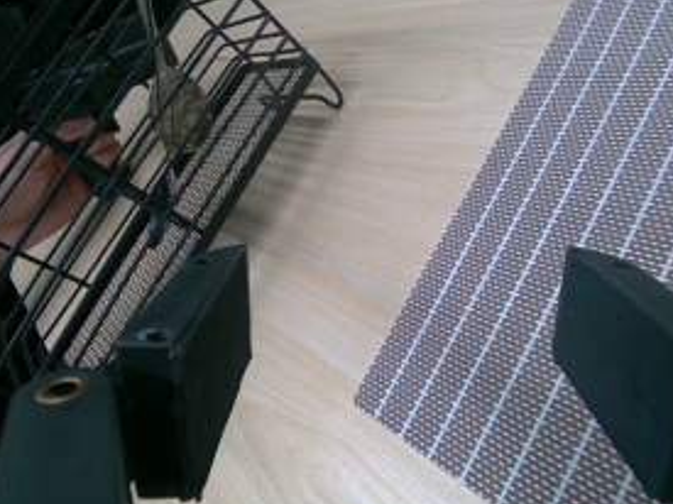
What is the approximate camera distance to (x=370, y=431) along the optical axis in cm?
18.1

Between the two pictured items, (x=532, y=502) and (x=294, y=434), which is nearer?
(x=532, y=502)

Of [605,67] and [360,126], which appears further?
[360,126]

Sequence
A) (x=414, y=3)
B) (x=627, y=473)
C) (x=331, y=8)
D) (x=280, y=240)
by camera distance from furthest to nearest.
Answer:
1. (x=331, y=8)
2. (x=414, y=3)
3. (x=280, y=240)
4. (x=627, y=473)

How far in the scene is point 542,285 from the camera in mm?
164

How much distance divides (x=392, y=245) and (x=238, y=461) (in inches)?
4.16

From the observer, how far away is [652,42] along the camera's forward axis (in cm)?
17.8

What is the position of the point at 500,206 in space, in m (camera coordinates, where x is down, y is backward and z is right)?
(-0.016, -0.189, 0.059)

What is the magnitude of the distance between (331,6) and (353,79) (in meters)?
0.095

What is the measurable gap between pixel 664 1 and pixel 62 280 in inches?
16.51

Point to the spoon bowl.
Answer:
(179, 111)

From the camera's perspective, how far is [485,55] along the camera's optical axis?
9.09 inches

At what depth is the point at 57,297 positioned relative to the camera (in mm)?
415

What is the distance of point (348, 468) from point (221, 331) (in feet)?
0.375

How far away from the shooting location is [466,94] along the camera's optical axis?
0.747 feet

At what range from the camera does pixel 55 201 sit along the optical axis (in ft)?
1.413

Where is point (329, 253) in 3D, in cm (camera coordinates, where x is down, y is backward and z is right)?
(0.0, -23.8, -0.3)

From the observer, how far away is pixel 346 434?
18.7 centimetres
